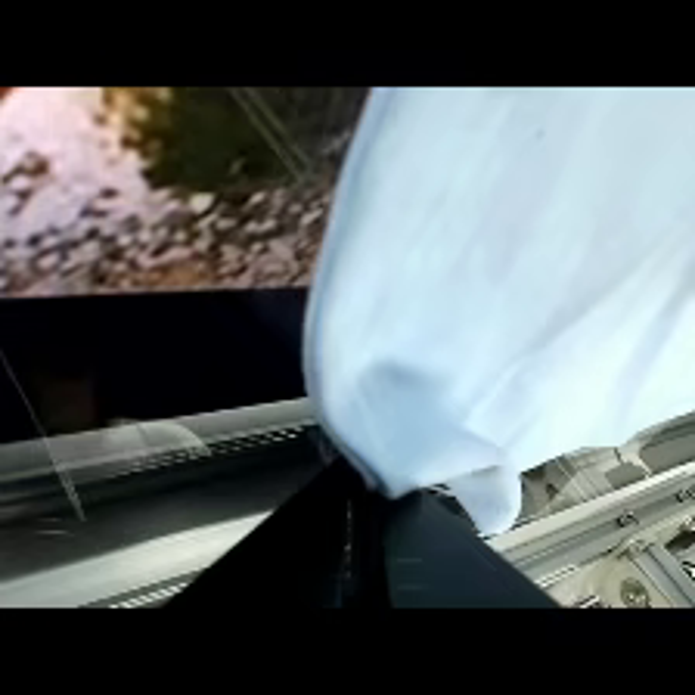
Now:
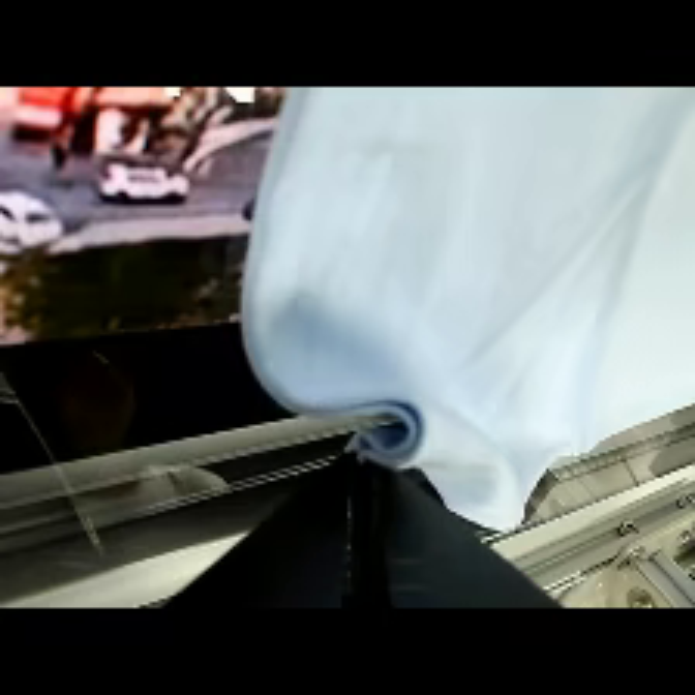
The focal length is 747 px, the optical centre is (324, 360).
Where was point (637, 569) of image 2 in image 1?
[632, 560]
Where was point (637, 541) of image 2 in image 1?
[637, 532]
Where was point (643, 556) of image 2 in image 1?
[641, 548]
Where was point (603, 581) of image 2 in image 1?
[599, 571]
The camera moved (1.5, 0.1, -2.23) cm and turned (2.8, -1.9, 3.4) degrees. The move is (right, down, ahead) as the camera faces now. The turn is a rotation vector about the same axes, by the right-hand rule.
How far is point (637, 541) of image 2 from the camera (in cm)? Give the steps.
In image 1: (637, 532)
Lens distortion: small
Without the rotation = (637, 532) rotated by (-2.8, 1.9, -3.4) degrees = (682, 554)
Disparity in x = 682 - 637 = 45 px
Pixels from centre = 682 - 324 = 358 px
Depth = (focal length · move right - pixels from centre · move ahead) / disparity = (747 · 1.5 - 358 · (-2.23)) / 45 = (1120.5 - (-798.34)) / 45 = 1918.84 / 45 = 42.6 cm
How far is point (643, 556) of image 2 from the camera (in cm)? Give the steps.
In image 1: (641, 548)
Lens distortion: small
Without the rotation = (641, 548) rotated by (-2.8, 1.9, -3.4) degrees = (687, 570)
Disparity in x = 687 - 643 = 44 px
Pixels from centre = 687 - 324 = 363 px
Depth = (focal length · move right - pixels from centre · move ahead) / disparity = (747 · 1.5 - 363 · (-2.23)) / 44 = (1120.5 - (-809.49)) / 44 = 1929.99 / 44 = 43.9 cm
